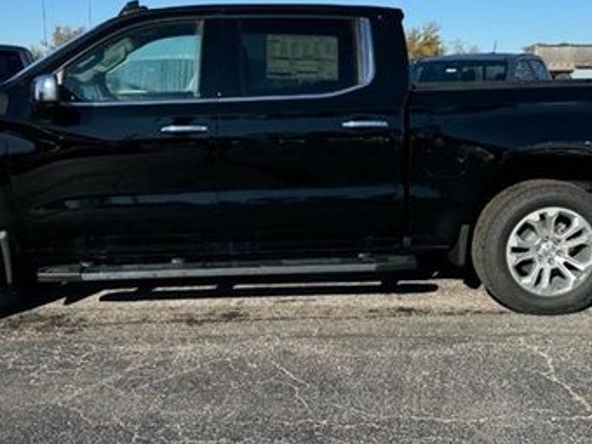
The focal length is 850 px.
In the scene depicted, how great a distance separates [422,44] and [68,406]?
183 feet

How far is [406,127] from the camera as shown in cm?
531

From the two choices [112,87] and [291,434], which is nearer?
[291,434]

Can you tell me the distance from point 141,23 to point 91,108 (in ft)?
2.06

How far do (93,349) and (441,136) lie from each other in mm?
2478

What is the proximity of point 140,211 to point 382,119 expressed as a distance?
1600 millimetres

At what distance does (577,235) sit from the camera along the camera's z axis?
552 centimetres

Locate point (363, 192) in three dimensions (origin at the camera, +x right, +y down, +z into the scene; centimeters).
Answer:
(42, -19, 534)

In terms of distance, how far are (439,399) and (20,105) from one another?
2980 mm

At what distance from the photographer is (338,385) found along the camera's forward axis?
173 inches

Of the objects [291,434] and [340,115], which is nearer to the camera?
[291,434]

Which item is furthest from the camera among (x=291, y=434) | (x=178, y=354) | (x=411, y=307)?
(x=411, y=307)

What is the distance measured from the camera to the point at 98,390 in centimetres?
433

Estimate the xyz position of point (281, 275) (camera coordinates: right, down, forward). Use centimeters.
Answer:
(-10, 35, 559)

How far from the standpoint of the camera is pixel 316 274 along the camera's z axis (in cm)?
554

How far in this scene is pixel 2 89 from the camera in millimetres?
5119

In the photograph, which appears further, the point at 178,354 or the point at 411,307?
the point at 411,307

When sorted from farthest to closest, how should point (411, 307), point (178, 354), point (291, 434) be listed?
point (411, 307) > point (178, 354) > point (291, 434)

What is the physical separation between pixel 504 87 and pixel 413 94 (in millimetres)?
645

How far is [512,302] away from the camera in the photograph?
5.54m

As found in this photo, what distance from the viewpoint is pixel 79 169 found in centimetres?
512

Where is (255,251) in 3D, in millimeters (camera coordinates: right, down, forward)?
(-259, 185, 5382)

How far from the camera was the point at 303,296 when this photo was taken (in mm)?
5970
